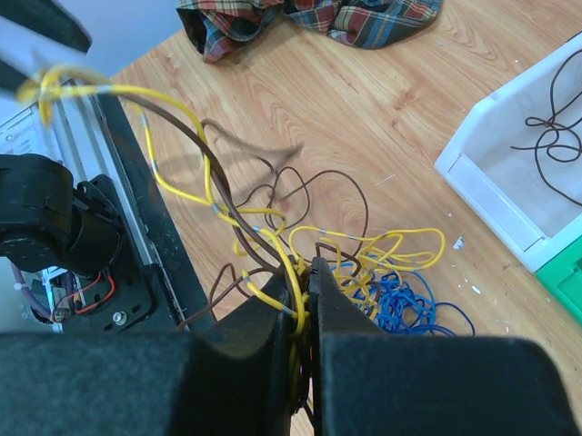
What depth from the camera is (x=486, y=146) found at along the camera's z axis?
330 millimetres

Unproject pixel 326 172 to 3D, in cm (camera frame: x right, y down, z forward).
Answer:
(3.7, -4.8, 40.5)

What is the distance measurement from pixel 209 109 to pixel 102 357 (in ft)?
1.612

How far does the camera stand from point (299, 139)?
43.2 cm

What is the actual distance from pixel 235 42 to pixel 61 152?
280 mm

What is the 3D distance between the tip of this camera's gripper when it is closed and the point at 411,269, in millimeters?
215

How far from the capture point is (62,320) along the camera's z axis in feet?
1.432

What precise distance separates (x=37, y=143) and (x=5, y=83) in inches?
20.53

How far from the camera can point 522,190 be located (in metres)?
0.329

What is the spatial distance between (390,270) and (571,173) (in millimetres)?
179

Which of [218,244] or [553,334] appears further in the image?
[218,244]

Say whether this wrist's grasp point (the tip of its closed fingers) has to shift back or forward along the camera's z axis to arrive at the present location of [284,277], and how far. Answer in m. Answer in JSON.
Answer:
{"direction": "back", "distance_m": 0.031}

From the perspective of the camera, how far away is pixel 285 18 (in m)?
0.512

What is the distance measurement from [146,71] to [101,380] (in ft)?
1.978

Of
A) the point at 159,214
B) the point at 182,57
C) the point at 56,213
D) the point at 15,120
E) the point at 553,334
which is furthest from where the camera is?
the point at 15,120

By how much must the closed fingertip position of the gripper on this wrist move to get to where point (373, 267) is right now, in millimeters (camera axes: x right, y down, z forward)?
(69, 26, 201)

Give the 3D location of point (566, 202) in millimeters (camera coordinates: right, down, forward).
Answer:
(235, -14, 313)

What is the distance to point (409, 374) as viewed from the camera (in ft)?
0.101

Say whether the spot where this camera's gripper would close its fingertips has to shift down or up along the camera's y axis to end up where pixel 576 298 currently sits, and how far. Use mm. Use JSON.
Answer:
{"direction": "down", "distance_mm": 38}

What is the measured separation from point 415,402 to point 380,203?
353mm

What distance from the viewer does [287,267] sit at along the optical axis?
0.402 ft

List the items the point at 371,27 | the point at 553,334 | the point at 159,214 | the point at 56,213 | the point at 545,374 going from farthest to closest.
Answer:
the point at 159,214, the point at 371,27, the point at 56,213, the point at 553,334, the point at 545,374

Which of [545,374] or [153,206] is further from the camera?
[153,206]

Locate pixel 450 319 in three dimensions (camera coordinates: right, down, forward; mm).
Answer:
(132, 84, 313)

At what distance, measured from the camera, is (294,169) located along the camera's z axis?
0.420m

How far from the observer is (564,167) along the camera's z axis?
0.323 m

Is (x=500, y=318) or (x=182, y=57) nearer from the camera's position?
(x=500, y=318)
